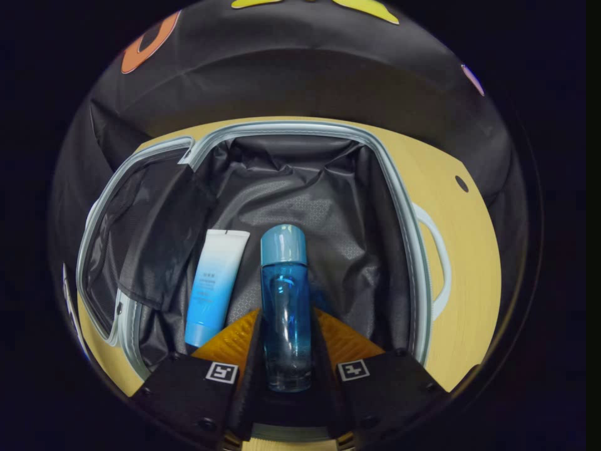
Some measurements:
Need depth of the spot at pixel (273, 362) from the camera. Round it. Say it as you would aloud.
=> ten centimetres
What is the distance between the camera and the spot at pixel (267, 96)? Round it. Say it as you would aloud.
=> forty-five centimetres
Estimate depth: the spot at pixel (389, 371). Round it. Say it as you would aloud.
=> six centimetres
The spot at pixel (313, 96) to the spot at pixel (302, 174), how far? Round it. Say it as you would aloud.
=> thirty-three centimetres
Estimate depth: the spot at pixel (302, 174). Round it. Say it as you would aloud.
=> thirty centimetres
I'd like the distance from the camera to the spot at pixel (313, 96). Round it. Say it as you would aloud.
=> forty-five centimetres
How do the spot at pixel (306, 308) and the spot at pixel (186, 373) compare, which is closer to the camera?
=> the spot at pixel (186, 373)
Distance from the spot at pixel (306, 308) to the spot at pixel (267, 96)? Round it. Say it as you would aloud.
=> fifty-six centimetres
